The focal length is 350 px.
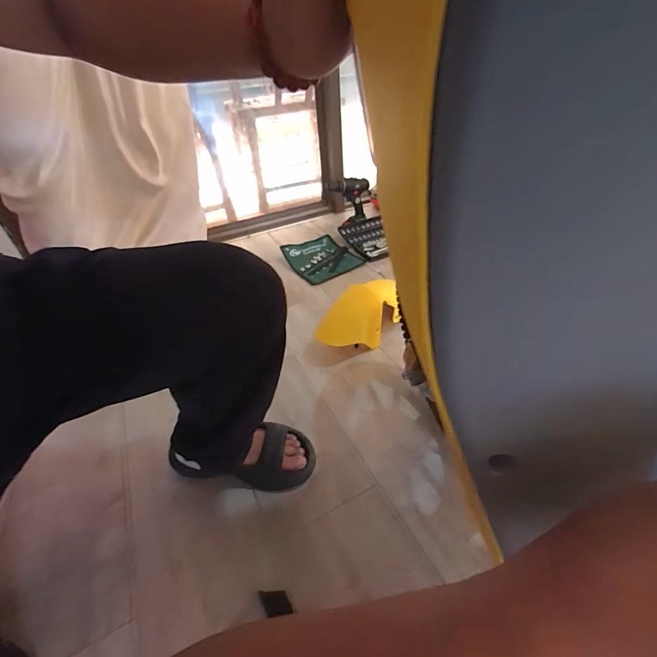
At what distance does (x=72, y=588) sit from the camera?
52.5 cm

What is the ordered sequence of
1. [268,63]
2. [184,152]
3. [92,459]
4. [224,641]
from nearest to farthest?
1. [224,641]
2. [268,63]
3. [92,459]
4. [184,152]

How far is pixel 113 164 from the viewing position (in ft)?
2.36

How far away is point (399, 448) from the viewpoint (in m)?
0.66

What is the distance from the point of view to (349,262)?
1.20 metres

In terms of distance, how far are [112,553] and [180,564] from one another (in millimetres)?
116

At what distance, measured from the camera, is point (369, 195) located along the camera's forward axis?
1609 millimetres

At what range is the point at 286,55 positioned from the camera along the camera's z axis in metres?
0.20

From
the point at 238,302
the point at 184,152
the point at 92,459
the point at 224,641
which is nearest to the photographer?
the point at 224,641

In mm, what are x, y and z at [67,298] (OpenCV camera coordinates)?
(-277, -32, 371)

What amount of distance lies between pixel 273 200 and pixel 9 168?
118.5 centimetres

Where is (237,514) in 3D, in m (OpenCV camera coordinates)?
(-0.156, 0.318, 0.600)

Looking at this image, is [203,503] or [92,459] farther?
[92,459]

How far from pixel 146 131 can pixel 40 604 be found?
838 mm

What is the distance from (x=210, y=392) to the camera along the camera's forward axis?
0.49 m

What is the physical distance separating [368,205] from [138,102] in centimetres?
108.7

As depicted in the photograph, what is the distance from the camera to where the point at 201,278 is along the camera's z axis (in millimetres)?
384

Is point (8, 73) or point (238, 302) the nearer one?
point (238, 302)

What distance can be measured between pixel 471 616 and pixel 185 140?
910mm

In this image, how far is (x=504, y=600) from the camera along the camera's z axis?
0.12m

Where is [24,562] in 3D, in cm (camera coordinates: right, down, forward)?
(-49.1, 37.7, 56.4)

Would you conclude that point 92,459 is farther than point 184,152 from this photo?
No

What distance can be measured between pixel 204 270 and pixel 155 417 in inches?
19.81
